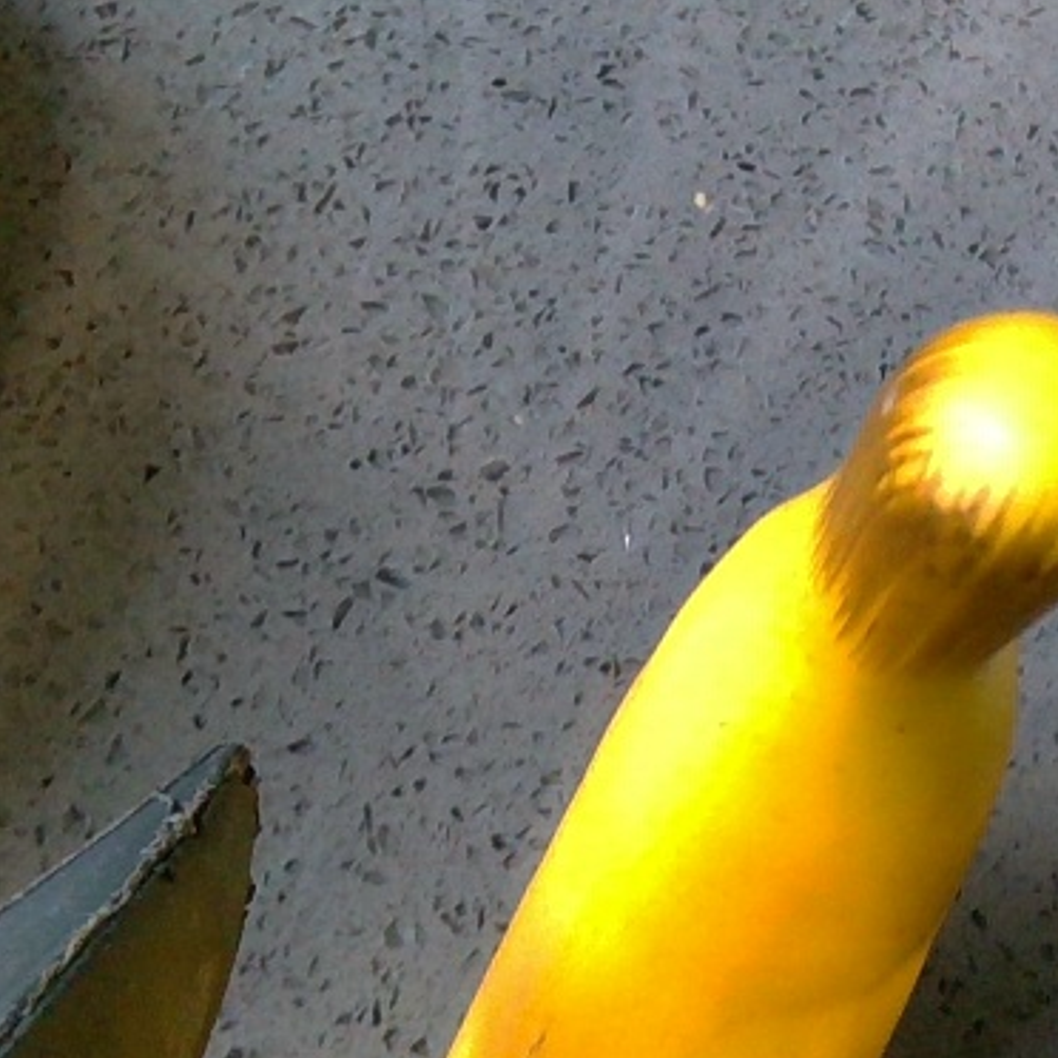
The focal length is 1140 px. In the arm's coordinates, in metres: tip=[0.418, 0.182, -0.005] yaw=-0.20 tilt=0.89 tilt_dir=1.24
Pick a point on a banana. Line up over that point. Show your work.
Banana: at (703, 971)
Spot straight below the gripper: (720, 784)
Error right in the image ~ -0.004 m
Error up in the image ~ -0.015 m
Image right, in the arm's axes = (cos(yaw), sin(yaw)) = (cos(-0.20), sin(-0.20)) = (0.980, -0.199)
Image up, in the arm's axes = (-sin(yaw), cos(yaw)) = (0.199, 0.980)
Move = error right * image right + error up * image up = -0.004 * (0.980, -0.199) + (-0.015) * (0.199, 0.980) = (-0.007, -0.014) m
Target = tip + move = (0.418, 0.182) + (-0.007, -0.014) = (0.411, 0.168) m
Length of the move = sqrt((-0.007)**2 + (-0.014)**2) = 0.016 m
Lined up to begin with (within 0.02 m)? 0.016 < 0.02, so yes
